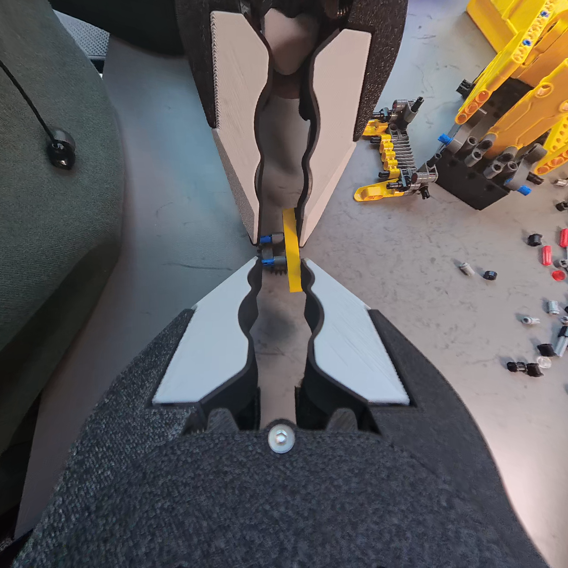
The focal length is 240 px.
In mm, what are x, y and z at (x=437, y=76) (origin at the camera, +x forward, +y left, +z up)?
(225, -145, 196)

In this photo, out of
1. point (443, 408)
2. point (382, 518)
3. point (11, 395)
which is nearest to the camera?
point (382, 518)

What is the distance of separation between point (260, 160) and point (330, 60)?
51 millimetres

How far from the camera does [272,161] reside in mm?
188

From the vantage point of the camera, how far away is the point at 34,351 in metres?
0.12

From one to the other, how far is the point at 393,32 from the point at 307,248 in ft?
0.37

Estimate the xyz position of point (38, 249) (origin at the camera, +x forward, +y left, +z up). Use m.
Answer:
(0.112, 0.116, 0.016)

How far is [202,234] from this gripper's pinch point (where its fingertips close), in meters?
0.06

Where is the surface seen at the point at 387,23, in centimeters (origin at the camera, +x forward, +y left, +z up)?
(10.2, -4.4, 11.1)

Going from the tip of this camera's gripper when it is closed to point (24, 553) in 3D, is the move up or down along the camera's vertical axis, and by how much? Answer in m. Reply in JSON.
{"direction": "down", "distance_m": 0.060}

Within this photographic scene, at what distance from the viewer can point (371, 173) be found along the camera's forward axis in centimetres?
19.5

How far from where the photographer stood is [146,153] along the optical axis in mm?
179

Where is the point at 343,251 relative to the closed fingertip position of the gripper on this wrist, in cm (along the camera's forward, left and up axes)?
(2.5, -4.4, 1.0)

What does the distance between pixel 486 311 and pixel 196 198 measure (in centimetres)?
23.1

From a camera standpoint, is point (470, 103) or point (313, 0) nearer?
point (313, 0)

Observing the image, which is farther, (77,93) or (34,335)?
(77,93)

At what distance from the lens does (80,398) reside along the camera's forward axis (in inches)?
5.51

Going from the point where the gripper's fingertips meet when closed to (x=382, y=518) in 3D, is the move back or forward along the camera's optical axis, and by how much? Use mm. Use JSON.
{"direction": "back", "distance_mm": 112}

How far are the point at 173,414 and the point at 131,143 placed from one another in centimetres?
20.4

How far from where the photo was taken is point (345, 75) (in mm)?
109

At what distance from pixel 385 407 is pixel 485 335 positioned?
0.535 ft

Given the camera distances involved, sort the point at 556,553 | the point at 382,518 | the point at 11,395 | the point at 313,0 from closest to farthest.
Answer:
the point at 382,518
the point at 313,0
the point at 11,395
the point at 556,553

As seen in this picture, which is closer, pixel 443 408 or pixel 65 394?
pixel 443 408

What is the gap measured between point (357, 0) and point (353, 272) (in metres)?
0.13

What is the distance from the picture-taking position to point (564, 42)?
6.31 inches

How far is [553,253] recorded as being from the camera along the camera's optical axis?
193 mm

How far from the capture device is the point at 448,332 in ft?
0.56
